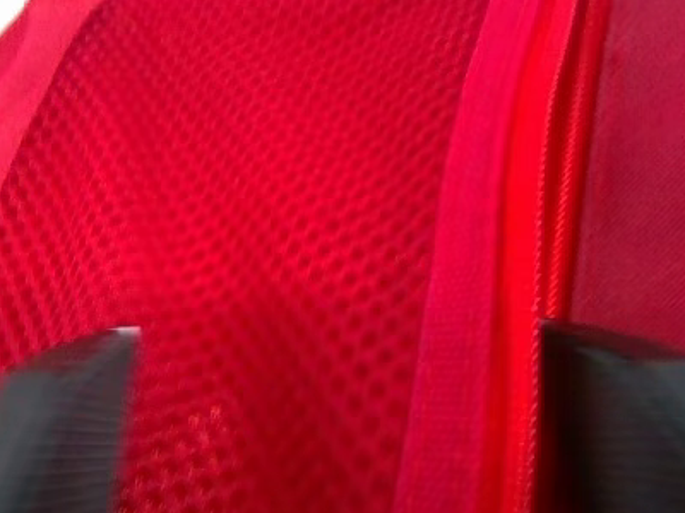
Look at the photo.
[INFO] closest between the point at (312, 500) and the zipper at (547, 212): The point at (312, 500)
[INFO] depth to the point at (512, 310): 9.5 cm
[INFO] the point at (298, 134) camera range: 13.0 cm
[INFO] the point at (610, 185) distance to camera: 11.5 cm
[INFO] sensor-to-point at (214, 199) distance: 12.6 cm
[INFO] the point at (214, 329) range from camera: 10.9 cm
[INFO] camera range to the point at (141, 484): 9.5 cm
